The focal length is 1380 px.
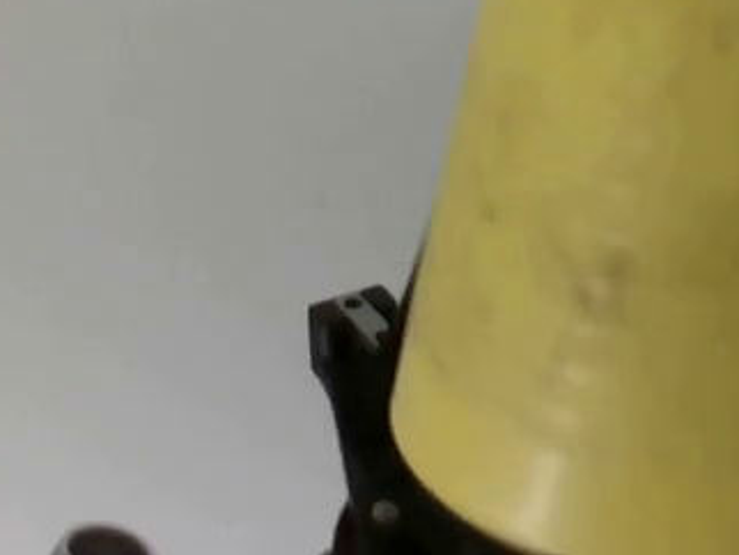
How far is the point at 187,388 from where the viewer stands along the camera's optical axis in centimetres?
120.3

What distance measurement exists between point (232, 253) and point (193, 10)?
0.684 ft

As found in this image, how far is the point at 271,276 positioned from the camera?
1.21 meters

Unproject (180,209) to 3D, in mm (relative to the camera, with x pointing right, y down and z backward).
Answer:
(-161, -58, -1194)

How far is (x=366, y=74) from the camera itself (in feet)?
3.95

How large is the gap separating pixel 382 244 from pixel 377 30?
185 mm

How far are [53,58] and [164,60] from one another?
0.292 ft

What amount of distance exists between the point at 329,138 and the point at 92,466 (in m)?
0.34

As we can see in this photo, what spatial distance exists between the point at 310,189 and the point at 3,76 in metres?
0.27

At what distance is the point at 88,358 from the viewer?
119.2 centimetres

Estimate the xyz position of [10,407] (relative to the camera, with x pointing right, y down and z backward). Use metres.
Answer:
(-0.300, 0.109, -1.186)

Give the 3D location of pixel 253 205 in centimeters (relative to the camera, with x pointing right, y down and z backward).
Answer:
(-10.0, -6.2, -120.1)

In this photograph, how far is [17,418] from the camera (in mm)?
1187

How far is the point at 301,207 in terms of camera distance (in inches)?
47.50

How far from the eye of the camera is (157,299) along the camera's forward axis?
1.20 meters

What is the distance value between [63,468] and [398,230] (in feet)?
1.15

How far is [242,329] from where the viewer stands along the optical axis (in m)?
1.21

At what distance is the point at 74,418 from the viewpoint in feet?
3.91
